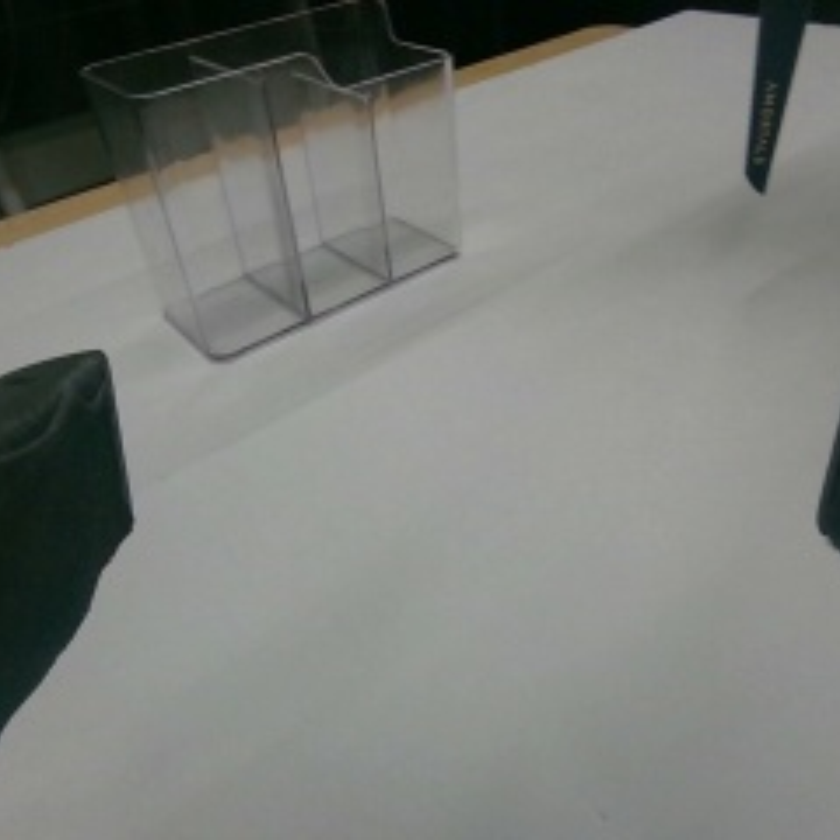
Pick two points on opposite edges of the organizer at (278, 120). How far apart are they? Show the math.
Physical size: about 13.2 cm
Edges: (135, 219), (453, 109)
Apparent size = sqrt((453 - 135)^2 + (219 - 109)^2) = 336 px
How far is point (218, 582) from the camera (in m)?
0.21
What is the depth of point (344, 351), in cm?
29.8
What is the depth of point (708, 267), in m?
0.33
